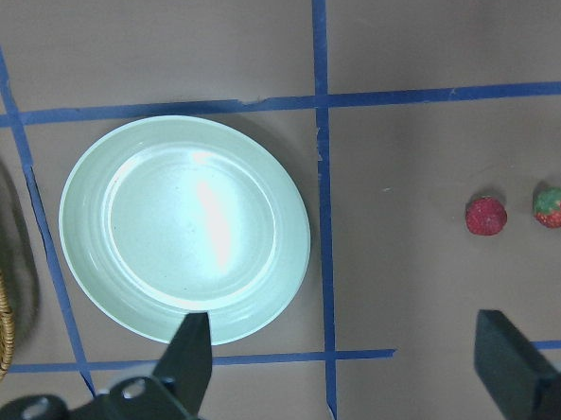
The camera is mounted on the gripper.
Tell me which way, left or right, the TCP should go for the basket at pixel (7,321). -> left
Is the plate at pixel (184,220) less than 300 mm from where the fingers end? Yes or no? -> yes
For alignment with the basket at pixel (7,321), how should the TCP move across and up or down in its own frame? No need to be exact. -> left by 26 cm, down by 9 cm
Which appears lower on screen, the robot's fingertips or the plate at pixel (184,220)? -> the robot's fingertips
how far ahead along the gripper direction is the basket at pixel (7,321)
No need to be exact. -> 18 cm
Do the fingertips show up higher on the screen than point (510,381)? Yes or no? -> yes
